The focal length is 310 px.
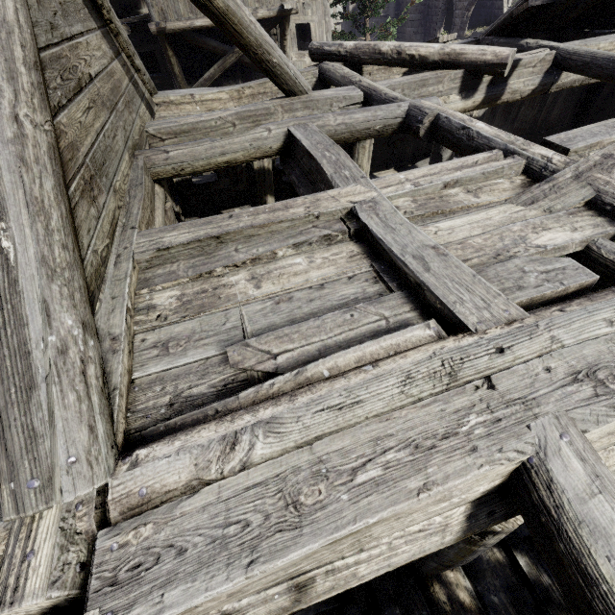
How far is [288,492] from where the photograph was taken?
137 cm

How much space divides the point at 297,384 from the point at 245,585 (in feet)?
2.95

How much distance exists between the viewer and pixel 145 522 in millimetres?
1354

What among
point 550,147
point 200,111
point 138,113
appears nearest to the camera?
point 550,147

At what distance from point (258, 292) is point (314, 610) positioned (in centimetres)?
336

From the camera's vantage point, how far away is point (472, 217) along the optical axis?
3.00 metres

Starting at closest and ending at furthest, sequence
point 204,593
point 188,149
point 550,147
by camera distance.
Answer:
point 204,593 < point 550,147 < point 188,149

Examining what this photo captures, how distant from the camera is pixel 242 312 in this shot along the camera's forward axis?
2412mm

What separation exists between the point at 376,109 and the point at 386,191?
2.52 metres

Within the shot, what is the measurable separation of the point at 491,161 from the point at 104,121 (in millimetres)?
4348

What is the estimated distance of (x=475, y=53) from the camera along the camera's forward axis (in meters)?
6.12

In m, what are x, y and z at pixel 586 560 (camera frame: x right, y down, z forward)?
(1.13, 1.03, 1.25)

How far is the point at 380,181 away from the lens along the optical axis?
3.37 metres

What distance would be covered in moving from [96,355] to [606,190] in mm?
4188

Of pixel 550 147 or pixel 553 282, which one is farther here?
pixel 550 147

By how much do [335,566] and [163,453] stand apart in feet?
3.34

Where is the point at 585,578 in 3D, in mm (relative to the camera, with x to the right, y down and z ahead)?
(1126, 1098, 1244)

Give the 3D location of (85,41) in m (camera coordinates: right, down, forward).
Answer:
(-2.62, -3.13, 3.62)

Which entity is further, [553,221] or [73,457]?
[553,221]

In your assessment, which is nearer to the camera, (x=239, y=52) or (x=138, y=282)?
(x=138, y=282)

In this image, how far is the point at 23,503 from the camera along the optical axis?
1262mm

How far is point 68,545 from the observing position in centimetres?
133

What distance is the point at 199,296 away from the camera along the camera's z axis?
255 cm
